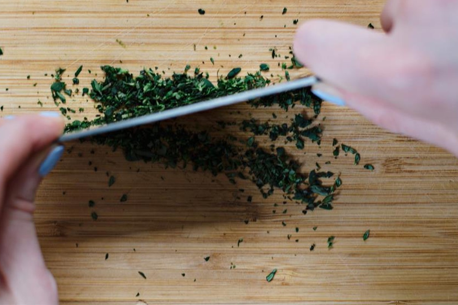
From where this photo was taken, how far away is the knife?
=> Estimated at 26cm.
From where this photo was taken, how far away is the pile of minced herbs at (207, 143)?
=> Estimated at 28cm.
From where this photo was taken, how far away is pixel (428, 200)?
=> Estimated at 29cm.
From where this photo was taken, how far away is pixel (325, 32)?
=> Estimated at 23cm.
